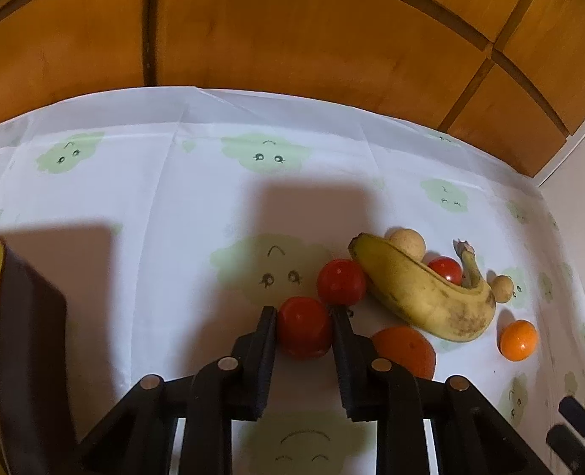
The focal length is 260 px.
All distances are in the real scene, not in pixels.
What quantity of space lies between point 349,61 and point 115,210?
0.855 feet

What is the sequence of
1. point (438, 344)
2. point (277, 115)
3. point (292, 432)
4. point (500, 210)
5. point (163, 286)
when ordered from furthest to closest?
point (500, 210)
point (277, 115)
point (438, 344)
point (163, 286)
point (292, 432)

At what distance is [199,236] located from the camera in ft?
0.462

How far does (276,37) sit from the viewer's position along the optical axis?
20.2 centimetres

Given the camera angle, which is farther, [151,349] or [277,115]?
[277,115]

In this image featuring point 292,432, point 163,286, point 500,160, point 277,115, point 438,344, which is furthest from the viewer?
point 500,160

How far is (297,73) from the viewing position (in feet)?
0.789

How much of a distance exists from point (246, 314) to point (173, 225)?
66 millimetres

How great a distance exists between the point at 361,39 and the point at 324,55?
0.044 m

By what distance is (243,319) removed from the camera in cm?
12.4

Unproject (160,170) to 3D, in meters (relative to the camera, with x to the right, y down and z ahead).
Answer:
(-0.089, -0.045, 0.156)

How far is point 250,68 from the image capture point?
9.00 inches

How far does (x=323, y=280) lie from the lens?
0.130m

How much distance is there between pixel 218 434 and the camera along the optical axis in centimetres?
4.9

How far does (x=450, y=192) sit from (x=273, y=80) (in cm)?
22.3

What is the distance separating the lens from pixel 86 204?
129mm

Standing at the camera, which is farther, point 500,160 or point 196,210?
point 500,160

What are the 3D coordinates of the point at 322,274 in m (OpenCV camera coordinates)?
(0.015, 0.019, 0.132)

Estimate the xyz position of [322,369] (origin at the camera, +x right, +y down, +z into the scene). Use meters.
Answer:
(0.015, 0.067, 0.120)

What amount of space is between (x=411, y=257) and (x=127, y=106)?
0.860ft

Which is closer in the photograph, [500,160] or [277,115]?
[277,115]

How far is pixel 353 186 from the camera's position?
19.3cm

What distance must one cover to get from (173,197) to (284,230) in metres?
0.073
